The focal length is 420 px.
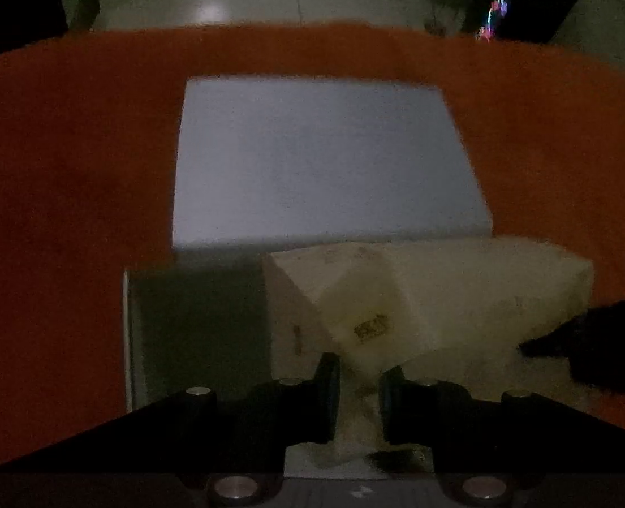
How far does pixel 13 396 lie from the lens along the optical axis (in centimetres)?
32.9

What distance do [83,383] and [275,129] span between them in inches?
13.61

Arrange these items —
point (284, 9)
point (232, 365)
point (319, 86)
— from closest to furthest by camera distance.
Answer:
point (232, 365)
point (319, 86)
point (284, 9)

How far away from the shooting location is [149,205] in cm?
45.0

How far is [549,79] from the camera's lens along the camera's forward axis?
0.67 meters

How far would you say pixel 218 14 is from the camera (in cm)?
151.3

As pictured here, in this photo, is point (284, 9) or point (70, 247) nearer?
point (70, 247)

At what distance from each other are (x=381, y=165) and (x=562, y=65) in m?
0.56

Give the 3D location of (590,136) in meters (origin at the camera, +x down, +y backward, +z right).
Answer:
(-0.214, -0.608, 0.486)

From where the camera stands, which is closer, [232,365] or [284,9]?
[232,365]

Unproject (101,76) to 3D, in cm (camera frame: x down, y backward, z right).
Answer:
(-26.1, -53.5, -32.2)

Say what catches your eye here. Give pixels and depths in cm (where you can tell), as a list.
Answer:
- orange-red cloth (25, 189): 43.1 cm
- shallow open white box (195, 324)

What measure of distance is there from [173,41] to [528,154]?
1.906 ft

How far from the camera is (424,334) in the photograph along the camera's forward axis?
0.457 feet

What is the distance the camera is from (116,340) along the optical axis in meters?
0.38

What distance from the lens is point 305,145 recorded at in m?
0.47

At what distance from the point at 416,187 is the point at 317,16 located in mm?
1436

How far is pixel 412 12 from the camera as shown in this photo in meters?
1.67
